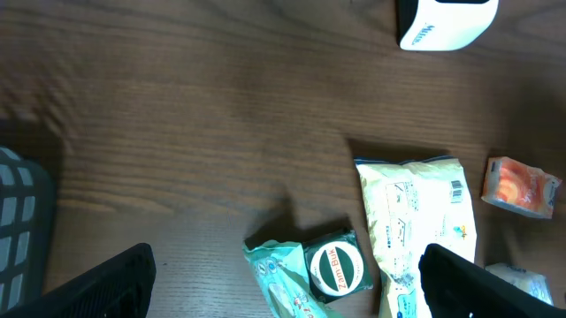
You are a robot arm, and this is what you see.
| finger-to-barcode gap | 27 cm |
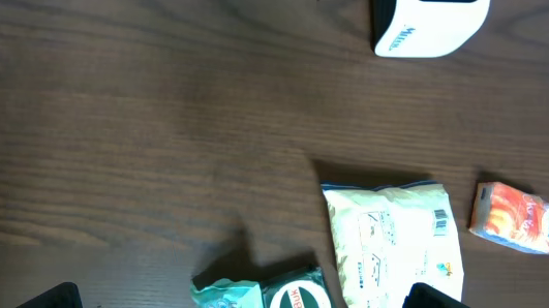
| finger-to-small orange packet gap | 34 cm |
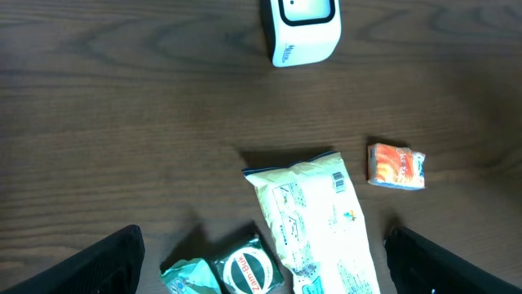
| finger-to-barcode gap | 23 cm |
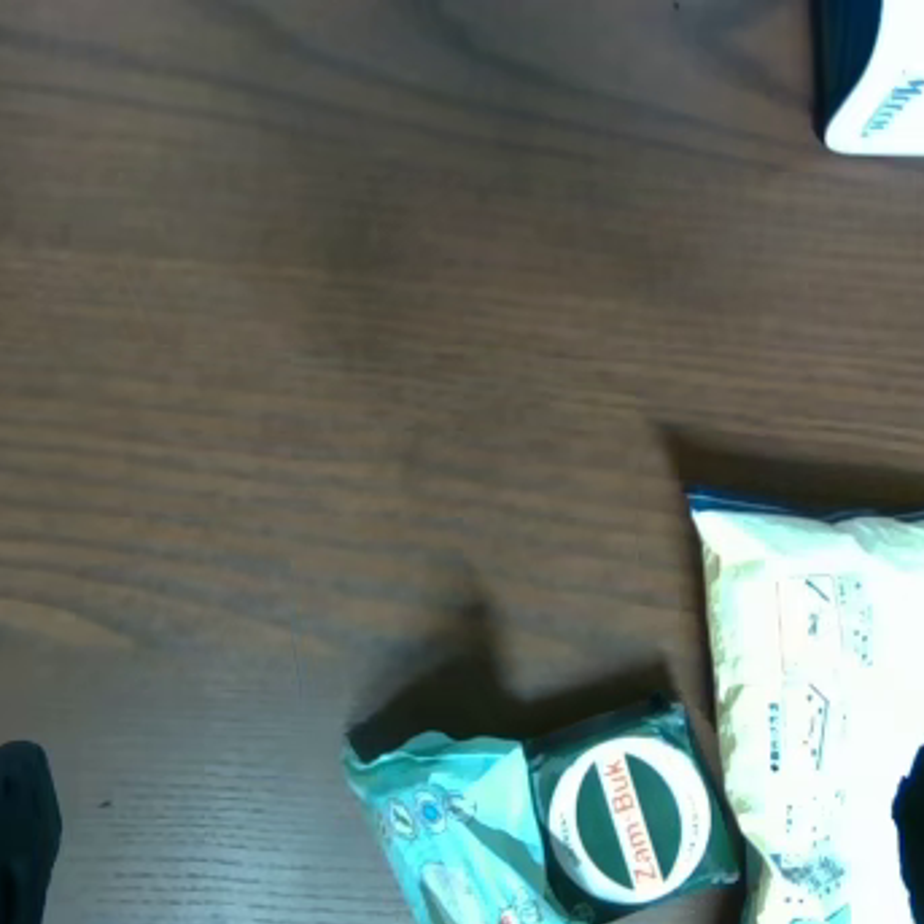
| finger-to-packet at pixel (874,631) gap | 22 cm |
